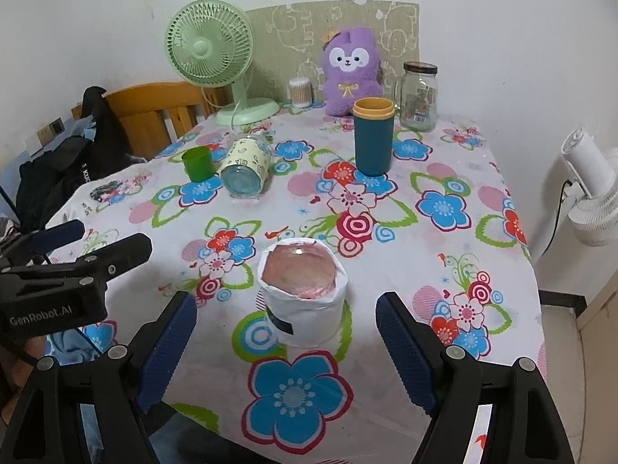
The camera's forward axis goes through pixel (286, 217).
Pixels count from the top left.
### Write the position of the green desk fan relative to the camera as x, y, z, in centimeters, using the axes x right, y up, z backward.
(-16.0, 38.9, -46.8)

### Express the location of the purple plush toy relative to the camera as a 3D vector in centimeters, with the axes being x right, y up, z backward.
(14.6, 36.9, -52.5)

